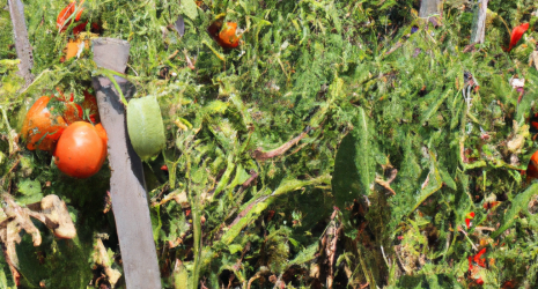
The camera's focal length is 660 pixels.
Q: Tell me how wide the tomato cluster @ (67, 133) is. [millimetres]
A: 113
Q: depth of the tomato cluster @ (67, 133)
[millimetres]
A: 804
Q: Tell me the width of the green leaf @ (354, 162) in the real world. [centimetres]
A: 5.2
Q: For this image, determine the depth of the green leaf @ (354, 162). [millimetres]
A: 863
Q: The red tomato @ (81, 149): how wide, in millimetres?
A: 61
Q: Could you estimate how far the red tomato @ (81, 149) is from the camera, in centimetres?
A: 78.7
